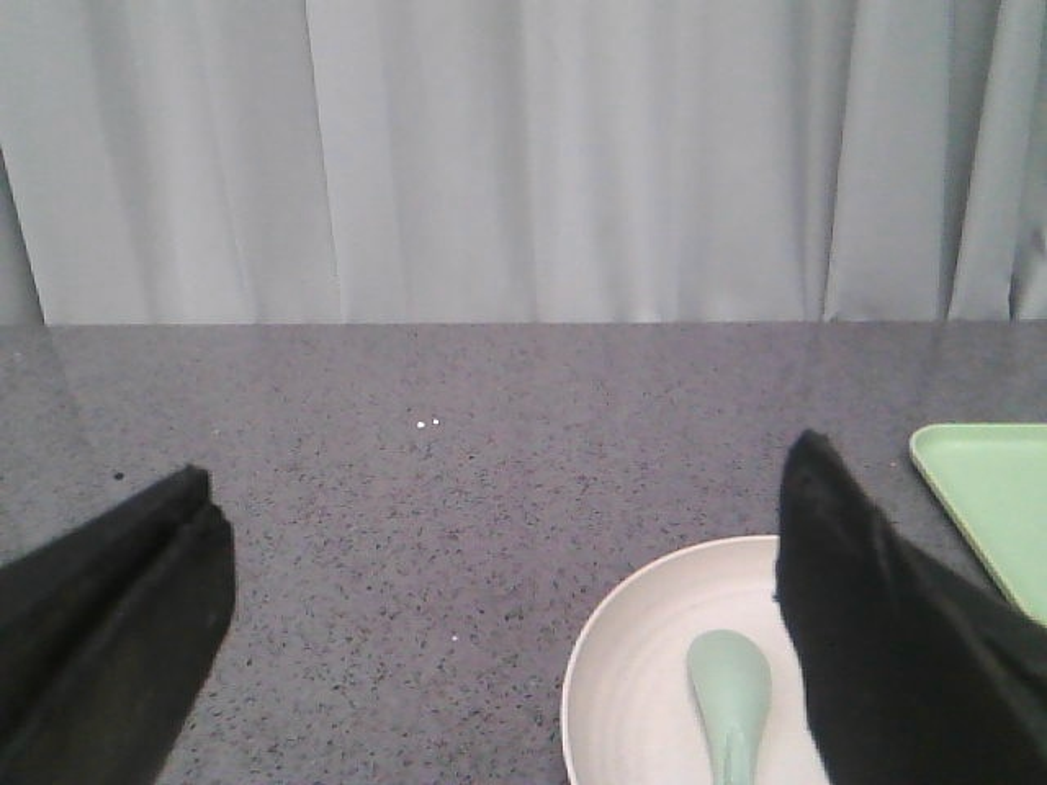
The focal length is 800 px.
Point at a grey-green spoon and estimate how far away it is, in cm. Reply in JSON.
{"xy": [728, 666], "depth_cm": 36.1}
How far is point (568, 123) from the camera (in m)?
0.669
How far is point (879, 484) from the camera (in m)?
0.505
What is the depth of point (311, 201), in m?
0.709
